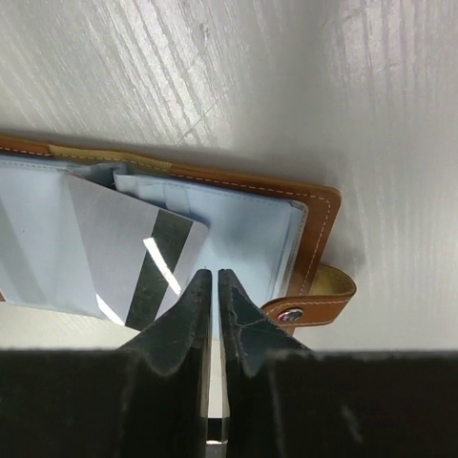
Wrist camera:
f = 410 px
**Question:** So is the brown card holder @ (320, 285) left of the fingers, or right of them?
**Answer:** The answer is right.

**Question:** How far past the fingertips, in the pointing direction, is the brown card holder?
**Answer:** That'd be 0.5in.

